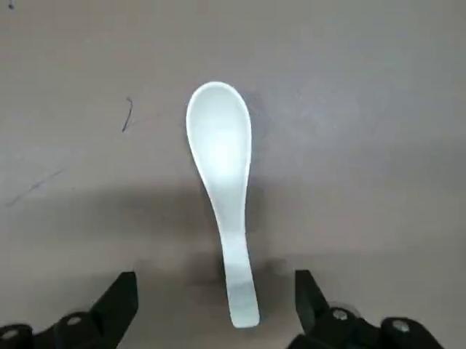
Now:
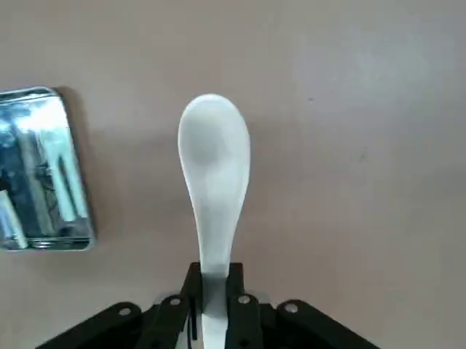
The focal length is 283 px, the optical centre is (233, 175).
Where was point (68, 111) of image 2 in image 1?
out of view
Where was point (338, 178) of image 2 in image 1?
[79, 175]
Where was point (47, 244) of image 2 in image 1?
out of view
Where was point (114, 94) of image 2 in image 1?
out of view
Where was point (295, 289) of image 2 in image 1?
out of view
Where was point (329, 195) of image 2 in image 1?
[65, 216]
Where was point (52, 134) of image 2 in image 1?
out of view
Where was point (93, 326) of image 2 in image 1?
on the gripper
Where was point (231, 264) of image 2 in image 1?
on the gripper
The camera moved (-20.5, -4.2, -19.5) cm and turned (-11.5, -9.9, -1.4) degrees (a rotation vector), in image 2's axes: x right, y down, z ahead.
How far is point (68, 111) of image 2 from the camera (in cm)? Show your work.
In image 1: out of view, so can't triangulate
Estimated depth ~ 43.1 cm
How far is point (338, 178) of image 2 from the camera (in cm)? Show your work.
In image 1: (79, 175)
Lens distortion: small
Without the rotation = (79, 175) rotated by (11.5, 9.9, 1.4) degrees = (136, 116)
Disparity in x = 136 - 338 = -202 px
Pixels from centre = 136 - 233 = -97 px
Depth = (focal length * move right - pixels from centre * move ahead) / disparity = (283 * (-20.5) - (-97) * (-19.5)) / (-202) = (-5801.5 - 1891.5) / (-202) = -7693 / (-202) = 38.1 cm
